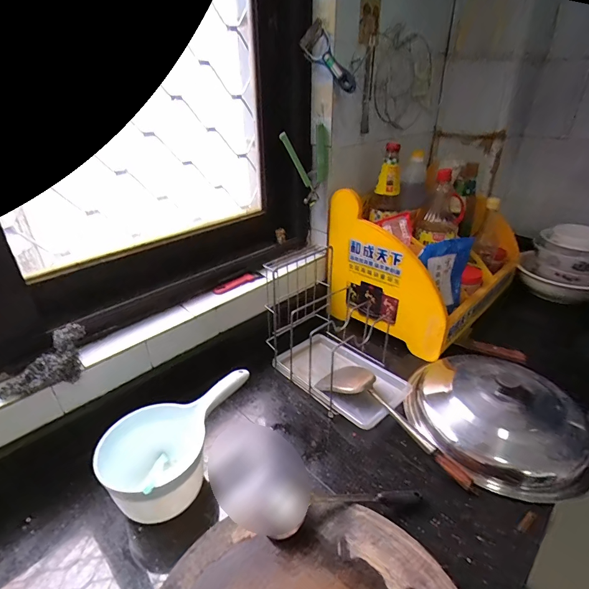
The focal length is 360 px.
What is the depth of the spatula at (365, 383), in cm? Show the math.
Endpoints: (319, 380), (473, 484)
Actual size ≈ 34.0 cm
Size in pixels = √((473 - 319)² + (484 - 380)²) = 186 px
Depth = focal length × actual size / size in pixels = 360 × 34.0 / 186 = 65.8 cm
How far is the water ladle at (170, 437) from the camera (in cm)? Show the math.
Endpoints: (230, 372), (166, 521)
Actual size ≈ 26.2 cm
Size in pixels = √((230 - 166)² + (521 - 372)²) = 162 px
Depth = focal length × actual size / size in pixels = 360 × 26.2 / 162 = 58.2 cm
